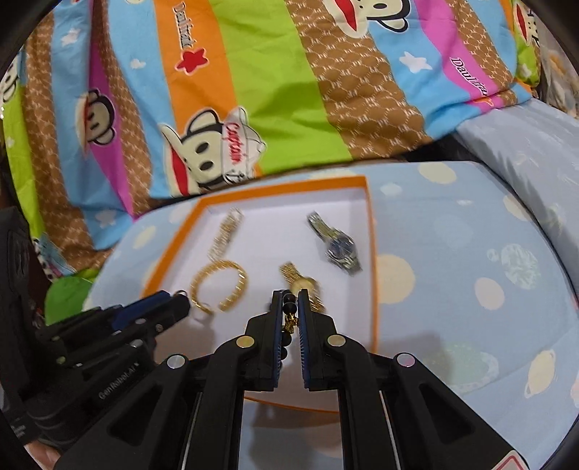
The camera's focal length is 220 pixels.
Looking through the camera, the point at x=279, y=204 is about 26.1 cm away.
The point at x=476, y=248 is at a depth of 15.0 cm.
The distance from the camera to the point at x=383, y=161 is 32.8 cm.
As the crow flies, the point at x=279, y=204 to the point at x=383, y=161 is 19.8 cm.
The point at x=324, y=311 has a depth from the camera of 16.1 cm.
